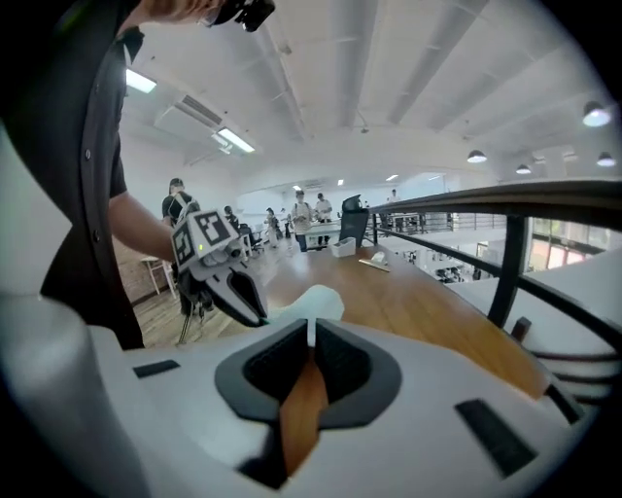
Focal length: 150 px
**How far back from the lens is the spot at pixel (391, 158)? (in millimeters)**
approx. 3624 mm

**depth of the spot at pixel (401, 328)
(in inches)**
approx. 10 in

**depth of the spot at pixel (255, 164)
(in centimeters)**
approx. 417 cm

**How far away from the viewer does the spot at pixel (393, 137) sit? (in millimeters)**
approx. 3409 mm

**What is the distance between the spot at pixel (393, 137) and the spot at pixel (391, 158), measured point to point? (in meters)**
approx. 0.65 m

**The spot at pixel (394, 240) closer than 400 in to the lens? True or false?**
true

